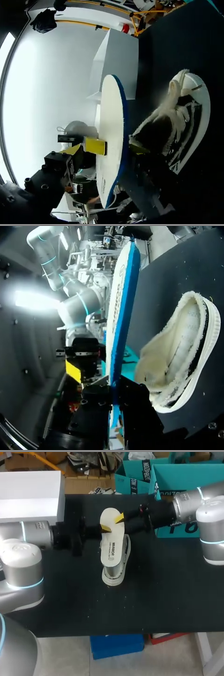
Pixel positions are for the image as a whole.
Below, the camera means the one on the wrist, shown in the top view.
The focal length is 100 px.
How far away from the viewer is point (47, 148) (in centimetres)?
134.4

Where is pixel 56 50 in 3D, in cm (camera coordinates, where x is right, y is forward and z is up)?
(-92.0, 123.5, 105.4)

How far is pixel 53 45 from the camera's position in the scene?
46.83 inches

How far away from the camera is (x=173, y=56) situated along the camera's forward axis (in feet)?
0.634

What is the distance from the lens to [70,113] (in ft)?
4.818

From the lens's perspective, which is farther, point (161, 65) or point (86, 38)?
point (86, 38)

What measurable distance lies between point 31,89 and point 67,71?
2.249 feet

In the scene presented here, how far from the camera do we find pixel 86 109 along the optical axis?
1559 millimetres

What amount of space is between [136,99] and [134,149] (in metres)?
0.282

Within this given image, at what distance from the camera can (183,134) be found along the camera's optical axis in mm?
115

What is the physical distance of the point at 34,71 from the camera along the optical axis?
3.771ft

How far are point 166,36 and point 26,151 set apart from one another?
7.041 ft

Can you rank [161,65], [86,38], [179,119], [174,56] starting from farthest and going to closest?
[86,38] → [161,65] → [174,56] → [179,119]

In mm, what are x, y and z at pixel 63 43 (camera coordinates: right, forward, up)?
(-818, 1255, 1192)

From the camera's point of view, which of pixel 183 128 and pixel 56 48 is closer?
pixel 183 128

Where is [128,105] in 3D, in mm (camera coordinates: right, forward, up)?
(68, 402, 26)

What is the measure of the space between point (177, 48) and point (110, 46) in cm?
23.4

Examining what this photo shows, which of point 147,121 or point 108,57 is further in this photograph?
point 108,57

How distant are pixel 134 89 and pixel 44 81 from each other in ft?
4.945

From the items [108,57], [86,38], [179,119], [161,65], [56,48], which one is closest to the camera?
[179,119]

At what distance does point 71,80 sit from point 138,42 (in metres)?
1.322

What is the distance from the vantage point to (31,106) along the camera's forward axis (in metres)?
1.206

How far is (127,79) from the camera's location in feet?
1.121
